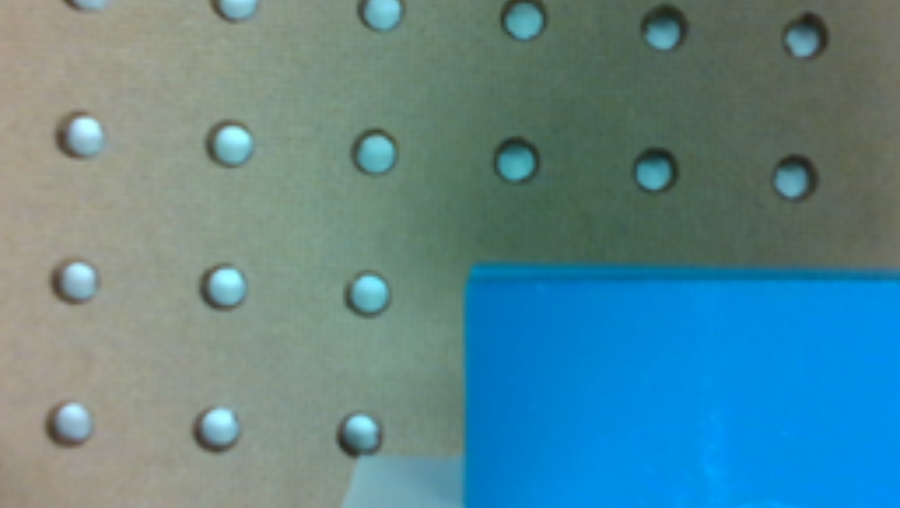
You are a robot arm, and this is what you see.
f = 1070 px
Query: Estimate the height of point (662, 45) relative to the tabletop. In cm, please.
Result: Its height is 0.0 centimetres.
